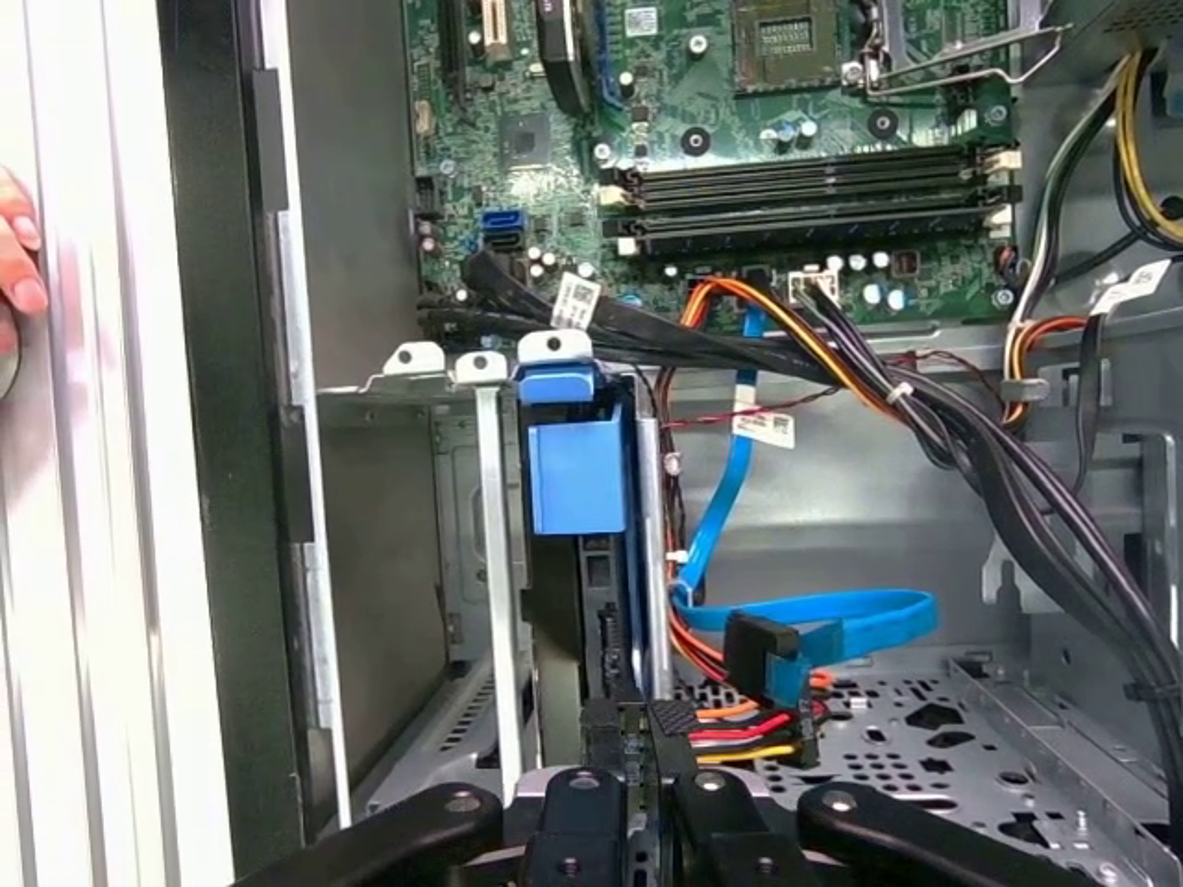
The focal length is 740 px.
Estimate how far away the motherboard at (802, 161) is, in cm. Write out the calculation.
True size ≈ 24.3 cm
Endpoints: (414, 161), (1017, 161)
Apparent size = 1017 - 414 = 603 px
Depth = focal length * true size / apparent size = 740 * 24.3 / 603 = 29.8 cm
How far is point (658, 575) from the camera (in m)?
0.186
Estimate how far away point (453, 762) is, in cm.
22.2
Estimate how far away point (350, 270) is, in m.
0.240
